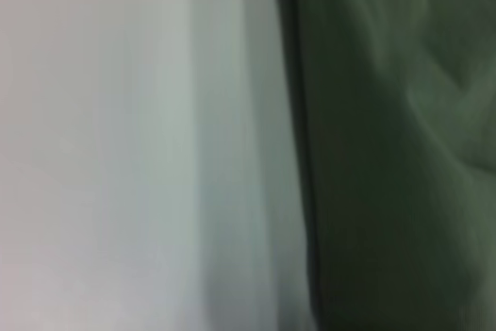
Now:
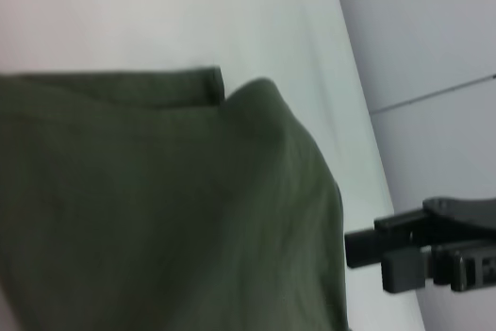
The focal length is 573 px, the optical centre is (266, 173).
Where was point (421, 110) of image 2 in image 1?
out of view
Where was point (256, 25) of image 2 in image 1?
out of view
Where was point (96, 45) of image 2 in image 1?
out of view
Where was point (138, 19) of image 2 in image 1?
out of view
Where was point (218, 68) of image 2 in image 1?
out of view
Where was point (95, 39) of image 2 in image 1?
out of view
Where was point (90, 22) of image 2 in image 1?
out of view
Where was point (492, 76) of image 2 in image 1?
out of view
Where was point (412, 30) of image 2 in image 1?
out of view
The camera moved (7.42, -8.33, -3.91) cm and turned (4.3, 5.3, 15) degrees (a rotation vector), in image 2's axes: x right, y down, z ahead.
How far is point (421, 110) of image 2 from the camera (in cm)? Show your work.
Match in image 1: out of view, so can't triangulate
Depth by eye ~ 76.6 cm
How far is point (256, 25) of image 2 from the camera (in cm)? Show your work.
Match in image 1: out of view, so can't triangulate
Depth by eye ~ 50.8 cm
